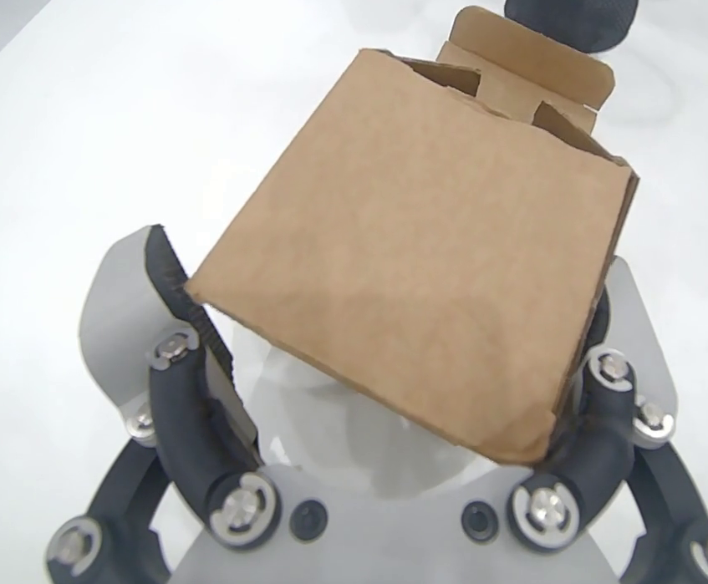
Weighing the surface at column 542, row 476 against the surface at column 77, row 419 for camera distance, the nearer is the surface at column 542, row 476.
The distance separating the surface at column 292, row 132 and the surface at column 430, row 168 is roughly 12.0 centimetres.
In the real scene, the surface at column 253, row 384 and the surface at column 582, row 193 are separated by 13.1 centimetres, point to point.
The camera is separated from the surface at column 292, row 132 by 19.1 centimetres.
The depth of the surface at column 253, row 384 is 16.1 centimetres.
